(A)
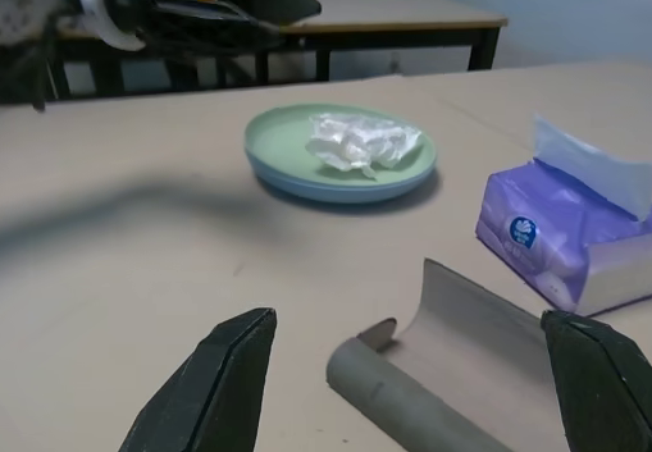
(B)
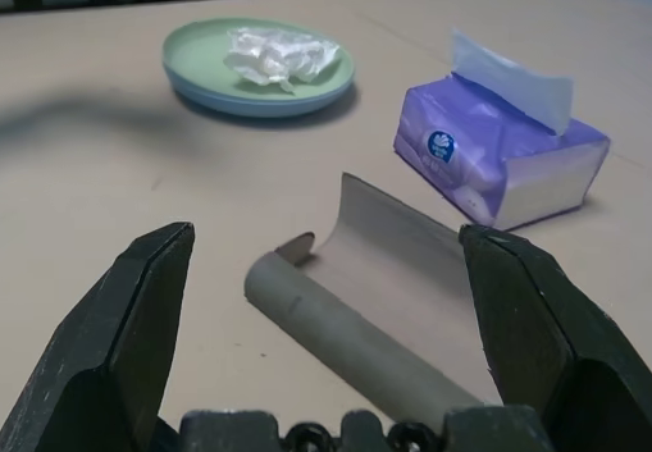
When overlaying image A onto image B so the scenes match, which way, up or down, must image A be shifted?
up
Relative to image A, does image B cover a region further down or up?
down
